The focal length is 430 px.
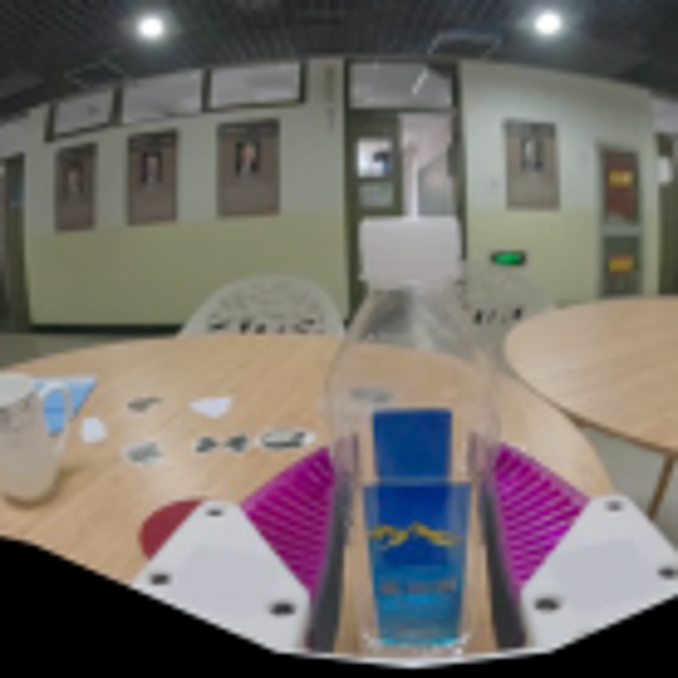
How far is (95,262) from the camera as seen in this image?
5908 millimetres

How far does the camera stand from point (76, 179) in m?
5.548

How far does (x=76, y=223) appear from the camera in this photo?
225.77 inches

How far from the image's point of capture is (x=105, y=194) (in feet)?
18.485

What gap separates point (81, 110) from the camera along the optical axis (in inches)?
206.04

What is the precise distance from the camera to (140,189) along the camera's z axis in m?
5.624
